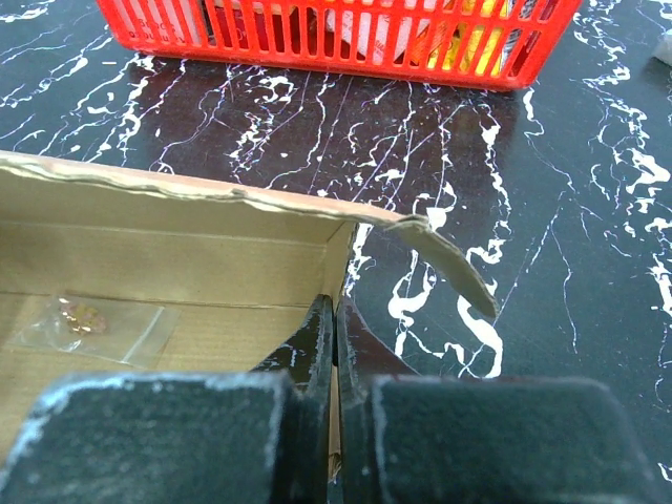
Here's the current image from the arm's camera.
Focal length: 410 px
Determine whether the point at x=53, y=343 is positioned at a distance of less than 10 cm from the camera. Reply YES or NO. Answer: NO
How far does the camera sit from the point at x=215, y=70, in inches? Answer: 14.7 in
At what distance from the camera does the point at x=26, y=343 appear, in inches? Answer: 8.2 in
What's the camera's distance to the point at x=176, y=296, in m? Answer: 0.218 m
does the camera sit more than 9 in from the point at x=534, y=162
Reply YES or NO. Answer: YES
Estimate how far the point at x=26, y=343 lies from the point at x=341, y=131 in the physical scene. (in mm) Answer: 248 mm
